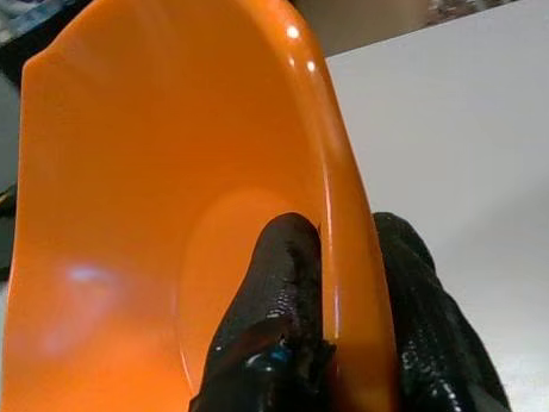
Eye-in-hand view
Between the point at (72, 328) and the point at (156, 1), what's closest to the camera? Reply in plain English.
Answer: Going with the point at (156, 1).
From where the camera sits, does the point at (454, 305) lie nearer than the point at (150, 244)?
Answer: yes
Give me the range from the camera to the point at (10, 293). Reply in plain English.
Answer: About 18.5 centimeters from the camera.
